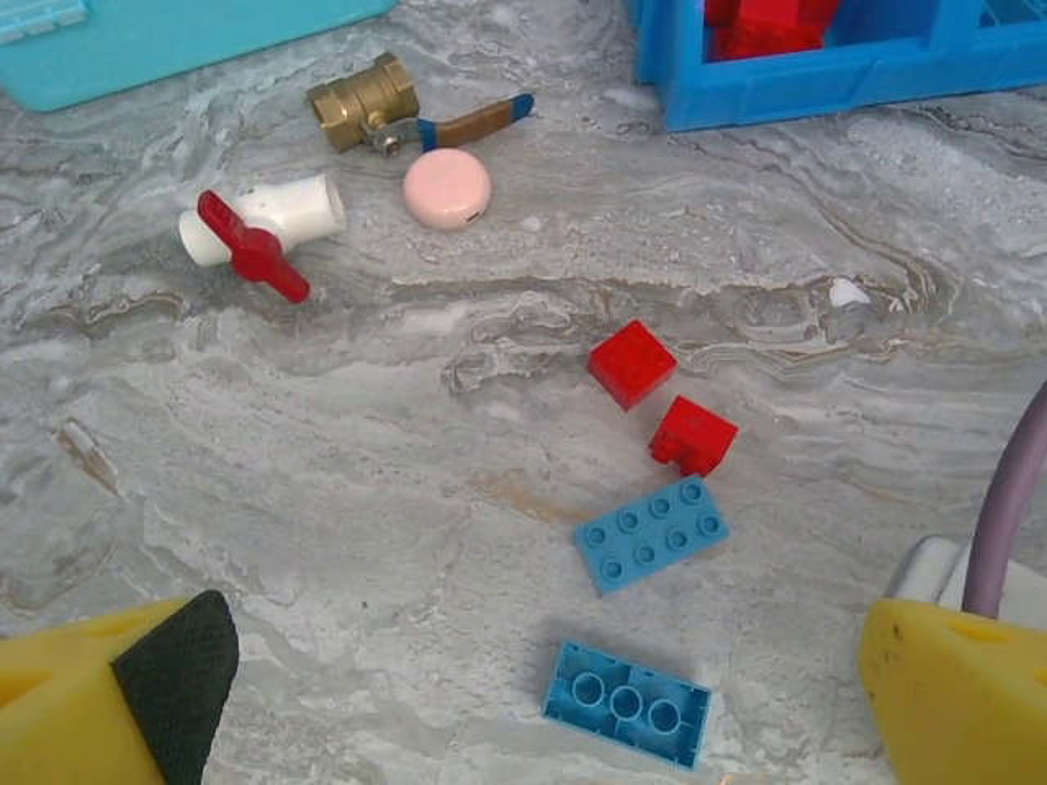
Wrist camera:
(1) From the image, estimate how long the brass fitting really is.
Solution: 58 millimeters
(2) how wide the round pink disc is?
Solution: 47 millimeters
(3) Determine whether the small red studded plastic brick at (x=630, y=363) is narrower than 50 millimeters. (Y/N)
Solution: Y
(4) the brass fitting how wide
Solution: 32 millimeters
(5) Of the small red studded plastic brick at (x=630, y=363) and the blue bin at (x=71, y=53), which one is farther from the camera?
Solution: the blue bin
